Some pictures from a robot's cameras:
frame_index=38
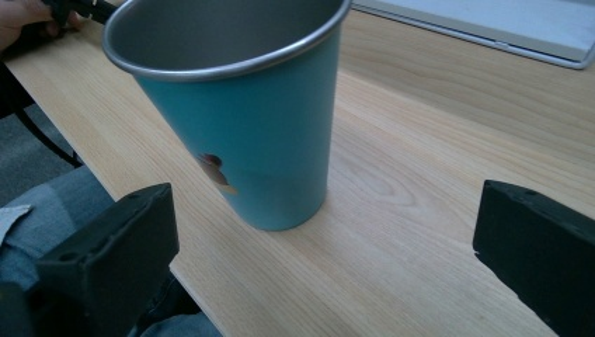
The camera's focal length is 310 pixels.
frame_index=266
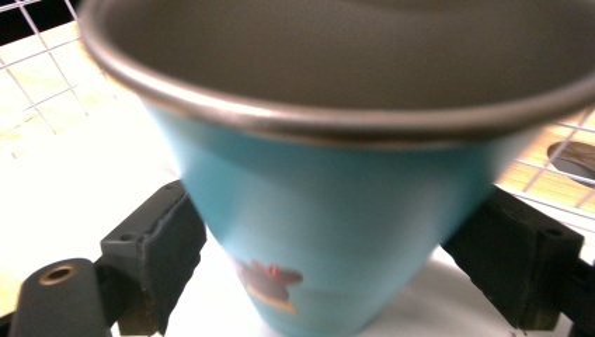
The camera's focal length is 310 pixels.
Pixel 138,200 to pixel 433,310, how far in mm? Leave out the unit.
161

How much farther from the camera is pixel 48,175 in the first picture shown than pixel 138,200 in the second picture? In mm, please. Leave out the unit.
826

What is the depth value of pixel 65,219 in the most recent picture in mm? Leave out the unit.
163

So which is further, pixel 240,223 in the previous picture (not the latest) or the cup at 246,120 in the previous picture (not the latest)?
pixel 240,223 in the previous picture (not the latest)

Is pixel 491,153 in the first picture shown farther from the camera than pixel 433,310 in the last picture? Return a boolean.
true

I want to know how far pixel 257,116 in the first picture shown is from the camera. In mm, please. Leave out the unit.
98

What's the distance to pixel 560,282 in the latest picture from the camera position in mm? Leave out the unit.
64

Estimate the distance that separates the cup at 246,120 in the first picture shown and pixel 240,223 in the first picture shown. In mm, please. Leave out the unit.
95

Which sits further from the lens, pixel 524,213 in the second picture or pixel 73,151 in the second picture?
pixel 73,151 in the second picture

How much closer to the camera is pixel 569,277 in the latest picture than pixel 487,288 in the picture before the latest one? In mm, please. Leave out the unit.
80

